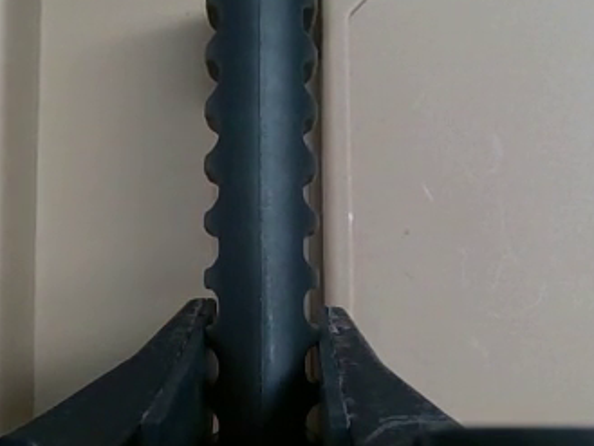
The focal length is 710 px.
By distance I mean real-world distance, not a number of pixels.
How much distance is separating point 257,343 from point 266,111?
4.2 centimetres

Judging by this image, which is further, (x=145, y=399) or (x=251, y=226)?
(x=251, y=226)

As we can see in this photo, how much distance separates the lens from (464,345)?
164 mm

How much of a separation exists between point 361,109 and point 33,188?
8.9 centimetres

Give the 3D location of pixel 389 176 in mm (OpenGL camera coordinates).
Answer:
(22, 11, -170)

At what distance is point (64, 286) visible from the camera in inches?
7.22

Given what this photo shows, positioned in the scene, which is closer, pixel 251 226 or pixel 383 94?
pixel 251 226

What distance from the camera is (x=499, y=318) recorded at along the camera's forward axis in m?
0.164

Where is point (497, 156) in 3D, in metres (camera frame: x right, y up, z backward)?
(0.048, 0.016, -0.170)

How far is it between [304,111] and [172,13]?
0.079m

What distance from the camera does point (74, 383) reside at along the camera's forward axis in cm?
17.7

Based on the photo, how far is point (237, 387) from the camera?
0.393 feet

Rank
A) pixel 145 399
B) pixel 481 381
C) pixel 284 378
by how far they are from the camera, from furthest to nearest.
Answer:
pixel 481 381 > pixel 284 378 > pixel 145 399

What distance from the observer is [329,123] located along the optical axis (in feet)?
0.556

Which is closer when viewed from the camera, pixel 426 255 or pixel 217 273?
pixel 217 273

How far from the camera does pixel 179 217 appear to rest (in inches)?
7.34

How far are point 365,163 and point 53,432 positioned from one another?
10.7 centimetres

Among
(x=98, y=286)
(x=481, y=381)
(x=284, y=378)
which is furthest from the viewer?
(x=98, y=286)

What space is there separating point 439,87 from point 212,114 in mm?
65

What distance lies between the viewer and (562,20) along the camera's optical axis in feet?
0.569

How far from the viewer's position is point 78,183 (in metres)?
0.189

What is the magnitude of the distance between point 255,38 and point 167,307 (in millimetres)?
78

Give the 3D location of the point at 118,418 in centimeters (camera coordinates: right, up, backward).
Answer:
(-2.2, -2.4, -8.5)
